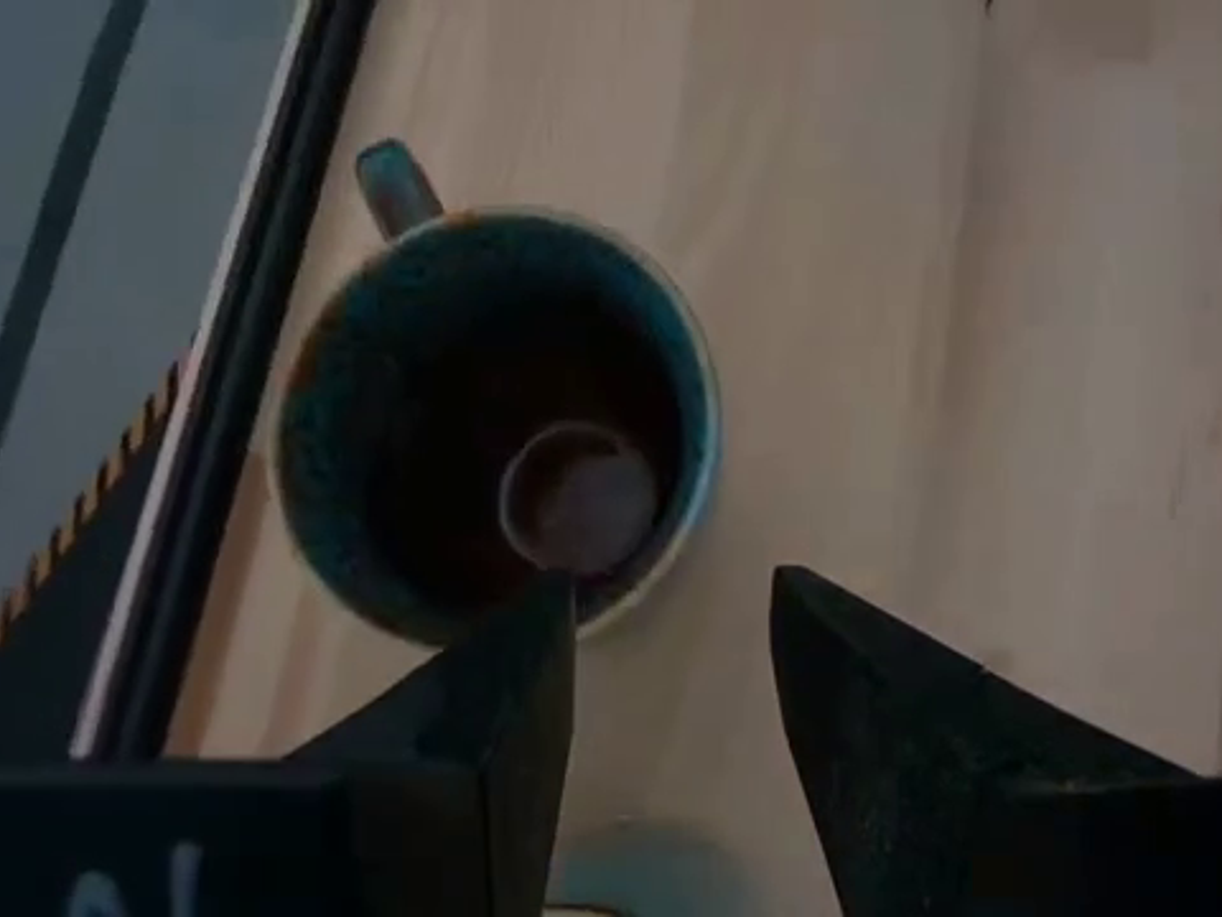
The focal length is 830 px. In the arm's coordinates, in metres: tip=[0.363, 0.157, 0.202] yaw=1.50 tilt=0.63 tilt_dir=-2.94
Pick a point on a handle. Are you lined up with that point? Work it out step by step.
Handle: at (388, 161)
Spot straight below the gripper: (745, 653)
Offset right in the picture ≈ -0.080 m
Offset up in the picture ≈ 0.118 m
Picture right, in the arm's axes = (cos(yaw), sin(yaw)) = (cos(1.50), sin(1.50)) = (0.071, 0.997)
Picture up, in the arm's axes = (-sin(yaw), cos(yaw)) = (-0.997, 0.071)
Move = offset right × picture right + offset up × picture up = -0.080 × (0.071, 0.997) + 0.118 × (-0.997, 0.071) = (-0.123, -0.071) m
New position = tip + move = (0.363, 0.157) + (-0.123, -0.071) = (0.240, 0.086) m
Distance to move = √((-0.123)² + (-0.071)²) = 0.142 m
Lined up (within 0.02 m)? 0.142 ≥ 0.02, so no
